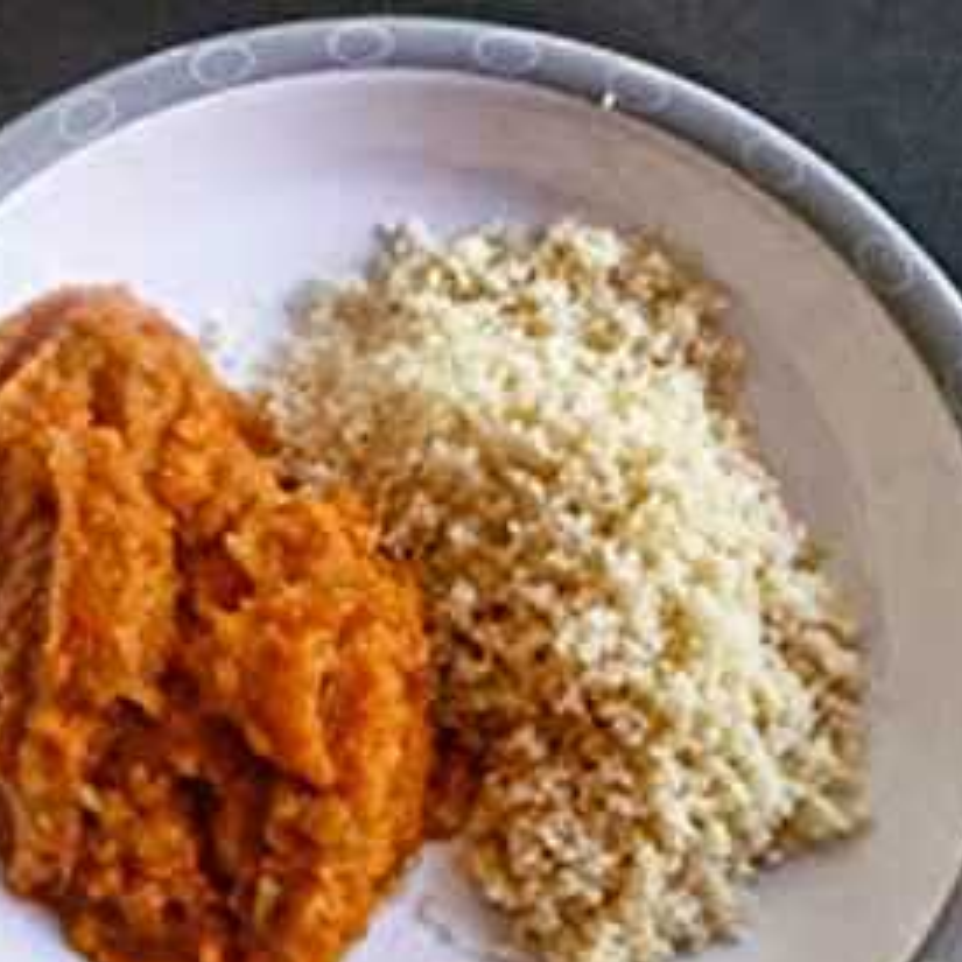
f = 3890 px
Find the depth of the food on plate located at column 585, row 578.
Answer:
Its depth is about 60.6 cm.
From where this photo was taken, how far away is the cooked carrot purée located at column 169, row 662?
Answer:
Around 60.7 cm.
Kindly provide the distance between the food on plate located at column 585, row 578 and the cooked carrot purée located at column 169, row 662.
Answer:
I get 6.6 cm.
